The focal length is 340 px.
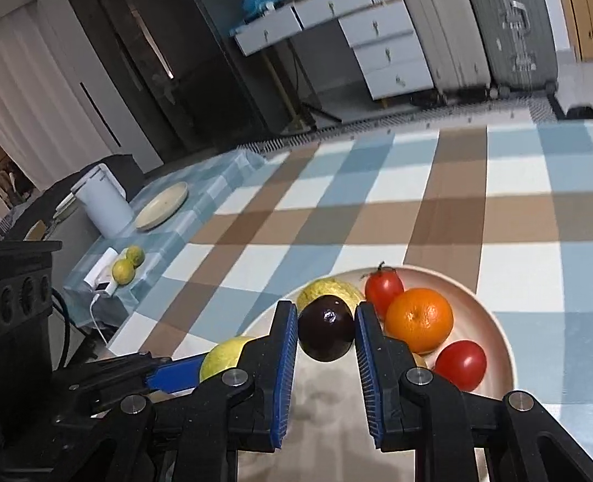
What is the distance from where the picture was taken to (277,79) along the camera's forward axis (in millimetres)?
2345

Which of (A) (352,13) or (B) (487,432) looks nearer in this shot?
(B) (487,432)

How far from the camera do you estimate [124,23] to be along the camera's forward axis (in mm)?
2181

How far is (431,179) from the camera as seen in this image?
14.02 inches

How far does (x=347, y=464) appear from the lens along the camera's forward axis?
17.7 cm

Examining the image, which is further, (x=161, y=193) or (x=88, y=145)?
(x=88, y=145)

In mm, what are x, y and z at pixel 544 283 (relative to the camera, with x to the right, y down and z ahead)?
(184, 34, 201)

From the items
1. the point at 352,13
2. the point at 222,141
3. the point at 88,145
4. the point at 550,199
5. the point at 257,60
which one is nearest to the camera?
the point at 550,199

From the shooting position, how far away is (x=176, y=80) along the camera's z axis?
2406mm

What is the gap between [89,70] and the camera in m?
2.77

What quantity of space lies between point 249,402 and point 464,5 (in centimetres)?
181.3

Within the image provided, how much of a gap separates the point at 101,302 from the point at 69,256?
57.2 centimetres

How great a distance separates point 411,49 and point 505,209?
1.64 m

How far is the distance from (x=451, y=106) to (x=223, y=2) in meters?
1.74

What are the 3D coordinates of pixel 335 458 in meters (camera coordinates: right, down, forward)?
(0.022, 0.140, 0.183)

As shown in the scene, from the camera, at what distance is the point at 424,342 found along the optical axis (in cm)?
19.2

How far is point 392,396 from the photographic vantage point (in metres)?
0.07

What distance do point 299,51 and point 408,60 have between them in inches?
41.58

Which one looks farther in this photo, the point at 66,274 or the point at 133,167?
the point at 133,167

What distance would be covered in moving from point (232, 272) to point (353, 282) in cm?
17.9

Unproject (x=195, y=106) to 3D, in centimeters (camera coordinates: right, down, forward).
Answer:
(-85.8, -110.3, 254.9)

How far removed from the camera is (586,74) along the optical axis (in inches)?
51.12

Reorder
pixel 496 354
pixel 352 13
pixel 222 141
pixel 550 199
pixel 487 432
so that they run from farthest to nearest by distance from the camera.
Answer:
pixel 222 141
pixel 352 13
pixel 550 199
pixel 496 354
pixel 487 432
